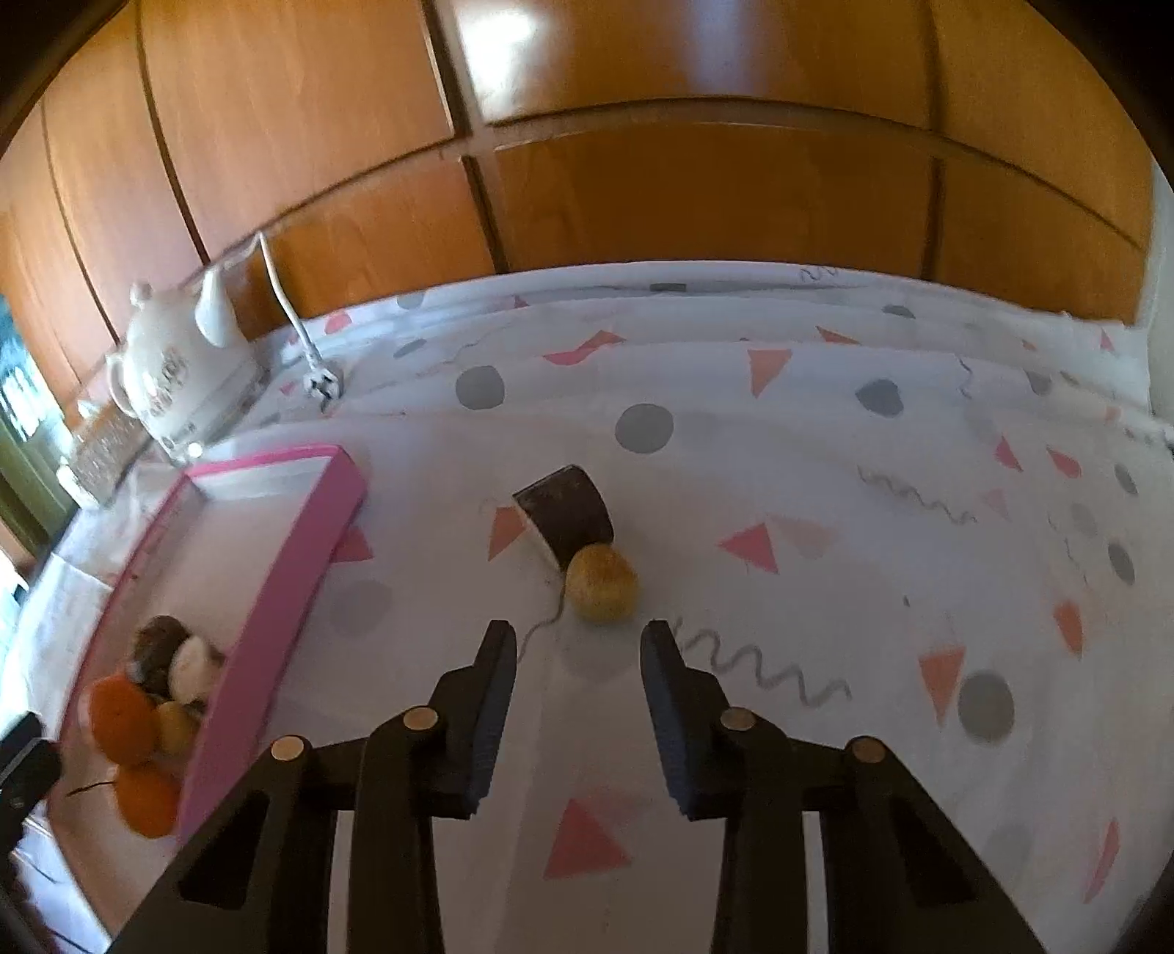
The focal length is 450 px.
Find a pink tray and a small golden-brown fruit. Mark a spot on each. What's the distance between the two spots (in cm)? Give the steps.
Pink tray: at (234, 555), depth ≈ 20.8 cm
Small golden-brown fruit: at (601, 581), depth ≈ 14.7 cm
Difference in the image plane ≈ 20.9 cm
Depth difference = 20.8 - 14.7 = 6.1 cm
Total distance = √(difference in the image plane² + depth difference²) = √(20.9² + 6.1²) = 21.8 cm
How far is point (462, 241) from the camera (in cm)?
33.4
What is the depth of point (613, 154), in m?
0.26
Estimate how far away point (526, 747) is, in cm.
13.0
